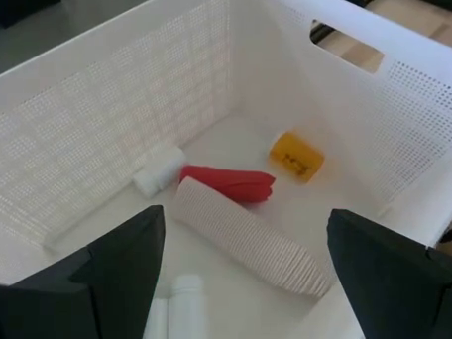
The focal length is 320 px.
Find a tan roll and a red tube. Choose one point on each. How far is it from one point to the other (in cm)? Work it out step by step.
Tan roll: at (243, 245), depth ≈ 36.8 cm
Red tube: at (229, 180), depth ≈ 38.1 cm
Offset across the image ≈ 7.5 cm
Depth offset = 38.1 − 36.8 = 1.3 cm
Total distance = √(offset across the image² + depth offset²) = √(7.5² + 1.3²) = 7.6 cm
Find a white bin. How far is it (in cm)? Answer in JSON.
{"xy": [412, 100], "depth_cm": 28.6}
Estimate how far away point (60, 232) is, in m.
0.380
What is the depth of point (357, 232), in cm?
8.6
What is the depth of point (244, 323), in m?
0.334
